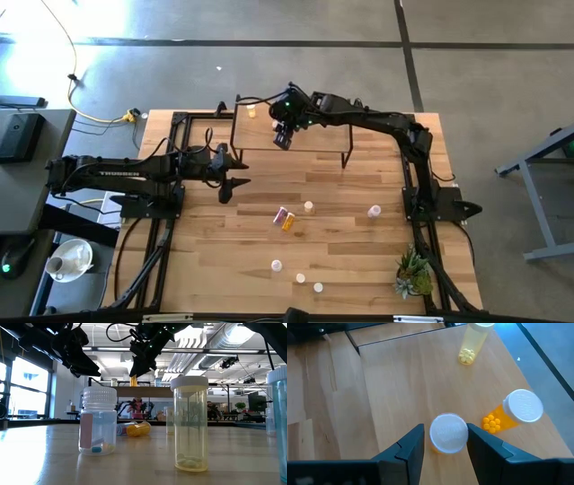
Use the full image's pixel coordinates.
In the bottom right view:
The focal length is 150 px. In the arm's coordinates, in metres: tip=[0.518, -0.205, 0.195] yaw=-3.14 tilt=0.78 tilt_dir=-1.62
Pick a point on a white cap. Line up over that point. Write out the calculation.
White cap: pixel (449, 433)
Going straight down, the gripper lands at: (447, 428)
Offset right in the picture: about -0.001 m
Offset up in the picture: about -0.007 m
Picture right, in the arm's axes = (cos(yaw), sin(yaw)) = (cos(-3.14), sin(-3.14)) = (-1.000, -0.002)
Picture up, in the arm's axes = (-sin(yaw), cos(yaw)) = (0.002, -1.000)
Move = offset right * picture right + offset up * picture up = -0.001 * (-1.000, -0.002) + (-0.007) * (0.002, -1.000) = (0.001, 0.007) m
Target = tip + move = (0.518, -0.205) + (0.001, 0.007) = (0.519, -0.198) m
Distance to move = sqrt(0.001^2 + 0.007^2) = 0.007 m
Lined up before the move (within 0.02 m)? 0.007 < 0.02, so yes
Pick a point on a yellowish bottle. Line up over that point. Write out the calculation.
Yellowish bottle: pixel (471, 341)
Going straight down, the gripper lands at: (447, 428)
Offset right in the picture: about 0.031 m
Offset up in the picture: about 0.098 m
Picture right, in the arm's axes = (cos(yaw), sin(yaw)) = (cos(-3.14), sin(-3.14)) = (-1.000, -0.002)
Picture up, in the arm's axes = (-sin(yaw), cos(yaw)) = (0.002, -1.000)
Move = offset right * picture right + offset up * picture up = 0.031 * (-1.000, -0.002) + 0.098 * (0.002, -1.000) = (-0.031, -0.098) m
Target = tip + move = (0.518, -0.205) + (-0.031, -0.098) = (0.487, -0.303) m
Distance to move = sqrt((-0.031)^2 + (-0.098)^2) = 0.103 m
Lined up before the move (within 0.02 m)? 0.103 >= 0.02, so no
